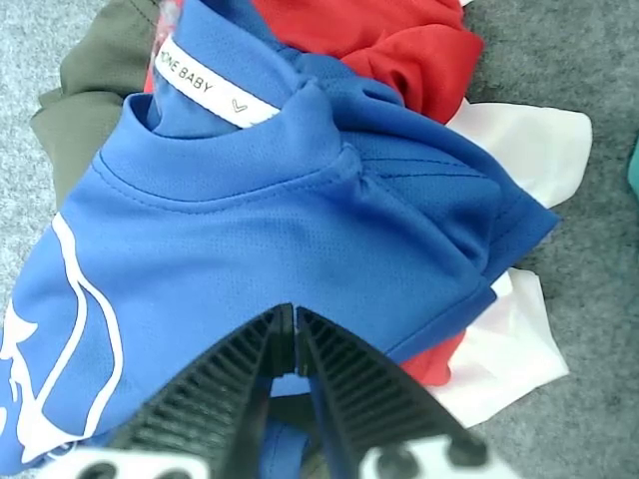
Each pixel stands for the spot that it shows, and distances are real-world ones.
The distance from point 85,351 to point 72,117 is 9.8 centimeters.
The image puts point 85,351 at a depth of 16.0 centimeters.
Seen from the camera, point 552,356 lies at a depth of 18.3 centimeters.
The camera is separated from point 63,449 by 18.1 centimeters.
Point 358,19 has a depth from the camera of 18.0 centimeters.
